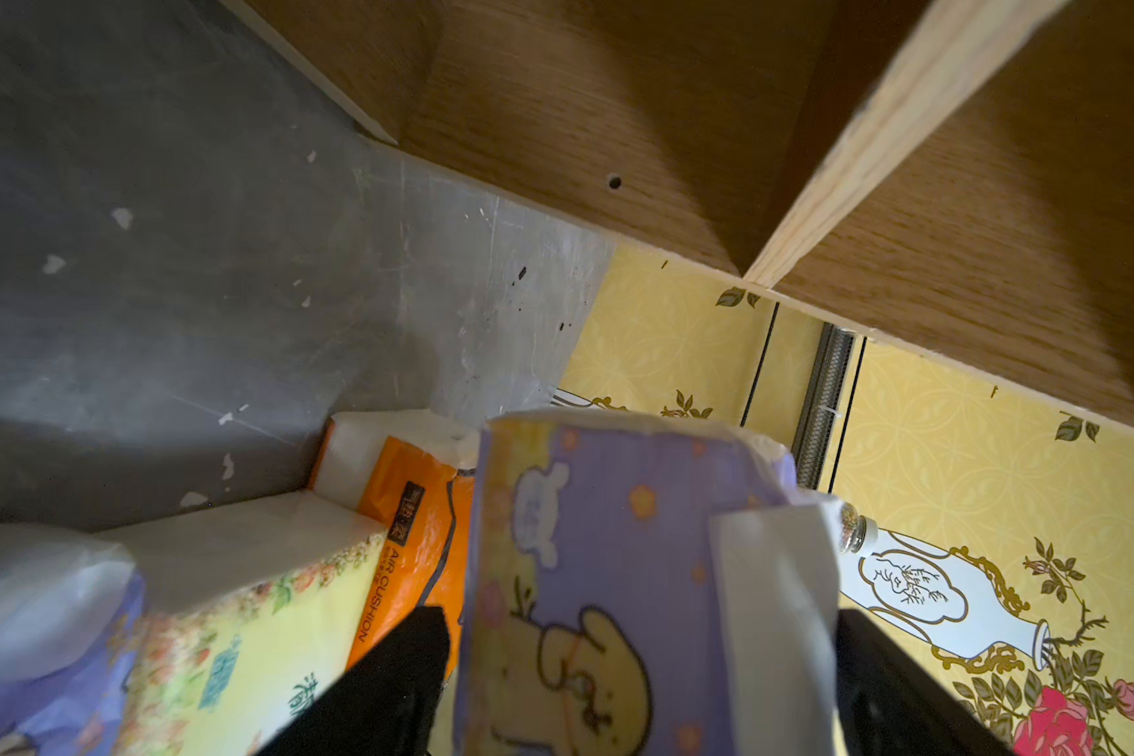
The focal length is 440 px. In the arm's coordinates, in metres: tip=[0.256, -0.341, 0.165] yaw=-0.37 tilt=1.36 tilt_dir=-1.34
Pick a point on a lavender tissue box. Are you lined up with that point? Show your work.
Lavender tissue box: at (611, 616)
Where the gripper would land if lowered straight down: (4, 364)
Gap right in the picture: about 0.008 m
Gap up in the picture: about 0.019 m (measured parallel to the ground, though from here the point appears below the landing spot)
Picture right, in the arm's axes = (cos(yaw), sin(yaw)) = (cos(-0.37), sin(-0.37)) = (0.932, -0.362)
Picture up, in the arm's axes = (-sin(yaw), cos(yaw)) = (0.362, 0.932)
Move = gap right * picture right + gap up * picture up = 0.008 * (0.932, -0.362) + 0.019 * (0.362, 0.932) = (0.014, 0.015) m
Target = tip + move = (0.256, -0.341) + (0.014, 0.015) = (0.270, -0.326) m
Length of the move = sqrt(0.014^2 + 0.015^2) = 0.021 m
Lined up (within 0.02 m)? 0.021 >= 0.02, so no
